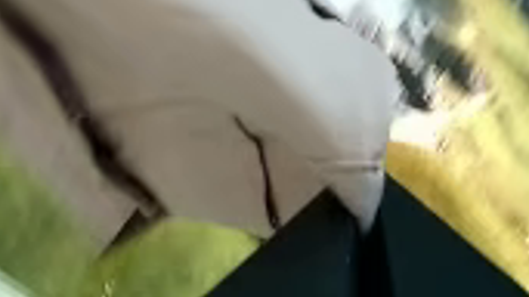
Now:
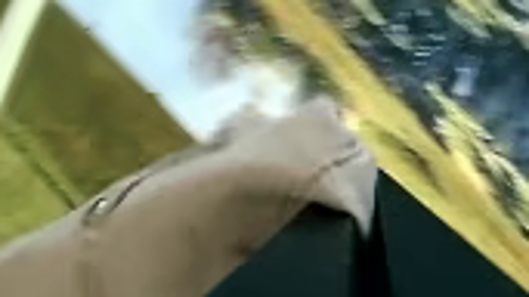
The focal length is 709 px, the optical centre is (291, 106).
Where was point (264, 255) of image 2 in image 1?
on the gripper
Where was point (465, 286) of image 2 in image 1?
on the gripper
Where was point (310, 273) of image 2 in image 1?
on the gripper
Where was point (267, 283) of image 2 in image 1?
on the gripper
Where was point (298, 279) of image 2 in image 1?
on the gripper
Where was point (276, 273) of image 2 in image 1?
on the gripper
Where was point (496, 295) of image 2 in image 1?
on the gripper
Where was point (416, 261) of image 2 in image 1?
on the gripper
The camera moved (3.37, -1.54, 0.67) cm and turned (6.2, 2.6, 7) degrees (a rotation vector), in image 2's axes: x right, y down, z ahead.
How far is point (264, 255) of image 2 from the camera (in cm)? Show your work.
Match in image 1: it moves with the camera, so can't triangulate
Estimated depth ≈ 11.5 cm
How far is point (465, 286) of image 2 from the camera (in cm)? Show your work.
Match in image 1: it moves with the camera, so can't triangulate
Estimated depth ≈ 10.4 cm
